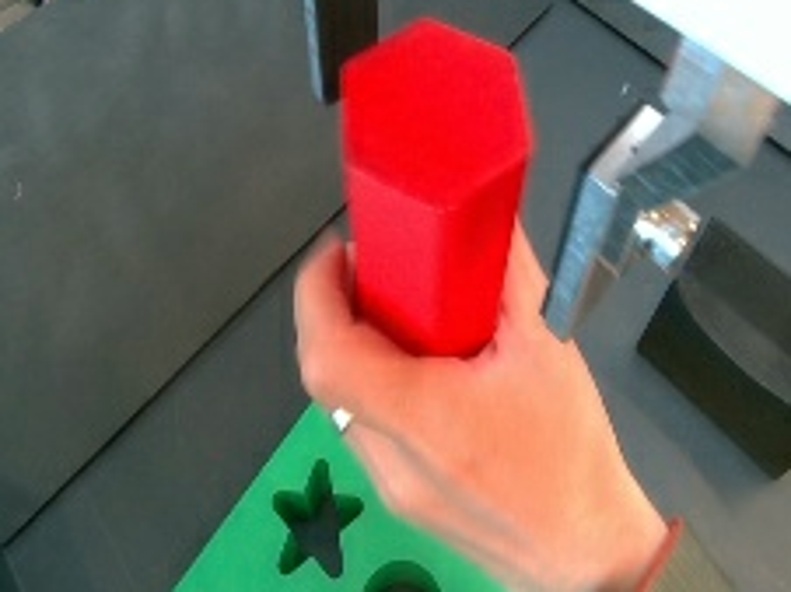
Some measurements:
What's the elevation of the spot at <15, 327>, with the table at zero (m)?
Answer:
Its height is 0.086 metres.
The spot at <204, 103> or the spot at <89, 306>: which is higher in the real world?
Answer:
It's the spot at <204, 103>.
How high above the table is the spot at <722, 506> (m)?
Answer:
Its height is 0.000 metres.
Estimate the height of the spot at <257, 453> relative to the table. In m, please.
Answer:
Its height is 0.000 metres.
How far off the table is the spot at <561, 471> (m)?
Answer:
Its height is 0.213 metres.
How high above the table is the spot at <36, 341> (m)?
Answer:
Its height is 0.074 metres.
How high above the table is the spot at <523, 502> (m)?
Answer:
Its height is 0.212 metres.
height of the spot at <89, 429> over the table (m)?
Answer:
Its height is 0.018 metres.
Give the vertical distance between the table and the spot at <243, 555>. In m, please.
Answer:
Its height is 0.050 metres.
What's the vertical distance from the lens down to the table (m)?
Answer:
It's 0.382 metres up.
